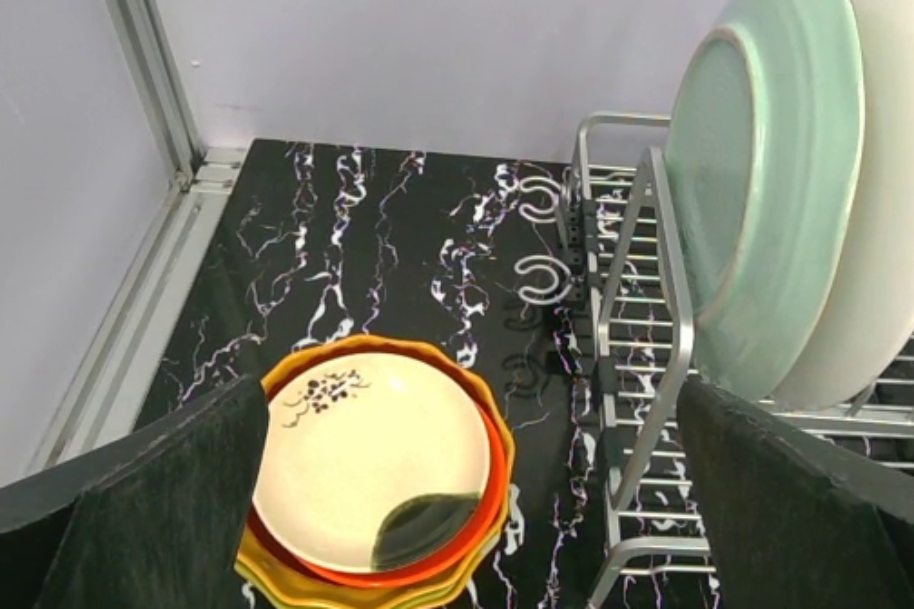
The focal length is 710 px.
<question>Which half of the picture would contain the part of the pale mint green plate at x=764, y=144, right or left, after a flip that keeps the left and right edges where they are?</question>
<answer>Right.</answer>
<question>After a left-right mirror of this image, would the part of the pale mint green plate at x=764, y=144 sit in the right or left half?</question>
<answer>Left.</answer>
